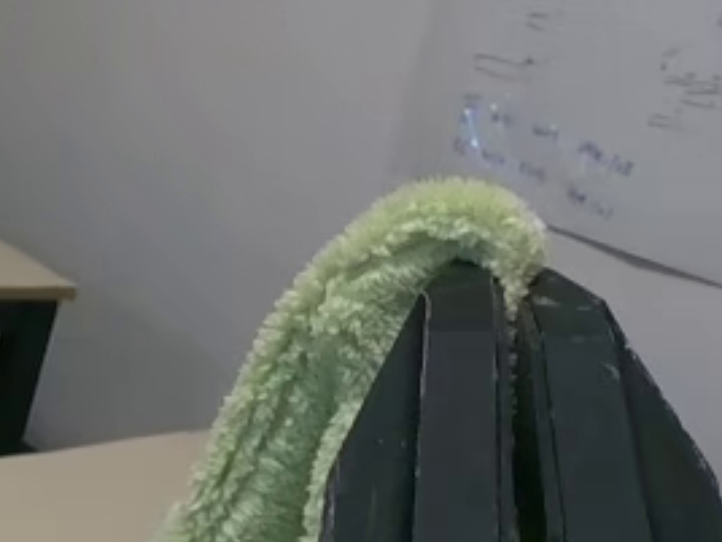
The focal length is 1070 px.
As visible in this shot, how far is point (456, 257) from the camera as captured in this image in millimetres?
130

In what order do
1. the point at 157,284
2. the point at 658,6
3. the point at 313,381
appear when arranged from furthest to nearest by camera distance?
the point at 157,284, the point at 658,6, the point at 313,381

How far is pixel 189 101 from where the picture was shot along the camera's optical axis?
1774mm

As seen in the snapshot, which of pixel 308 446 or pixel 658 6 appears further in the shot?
pixel 658 6

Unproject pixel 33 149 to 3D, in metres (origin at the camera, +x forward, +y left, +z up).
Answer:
(1.986, 0.608, 0.228)

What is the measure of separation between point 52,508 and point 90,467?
104mm

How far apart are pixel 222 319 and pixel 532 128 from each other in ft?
2.026

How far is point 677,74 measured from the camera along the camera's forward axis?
131.3 cm

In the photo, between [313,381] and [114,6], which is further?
[114,6]

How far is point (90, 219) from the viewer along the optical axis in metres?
1.906

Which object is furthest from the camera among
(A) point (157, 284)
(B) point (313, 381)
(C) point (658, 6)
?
(A) point (157, 284)

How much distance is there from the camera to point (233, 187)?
1.727 m

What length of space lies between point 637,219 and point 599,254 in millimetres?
68

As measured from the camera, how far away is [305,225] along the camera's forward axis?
164.8 cm

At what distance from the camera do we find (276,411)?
13.9 centimetres

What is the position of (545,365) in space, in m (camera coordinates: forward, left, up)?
(0.102, -0.018, -0.009)

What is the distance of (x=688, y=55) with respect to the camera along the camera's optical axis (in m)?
1.306

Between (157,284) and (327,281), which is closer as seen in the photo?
(327,281)

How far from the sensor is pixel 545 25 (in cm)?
141.3

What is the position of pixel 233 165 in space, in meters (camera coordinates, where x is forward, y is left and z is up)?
(1.726, 0.205, 0.172)

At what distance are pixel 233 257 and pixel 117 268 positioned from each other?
0.853 ft

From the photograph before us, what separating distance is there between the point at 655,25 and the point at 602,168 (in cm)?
19.4

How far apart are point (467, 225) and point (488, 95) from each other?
1362 millimetres
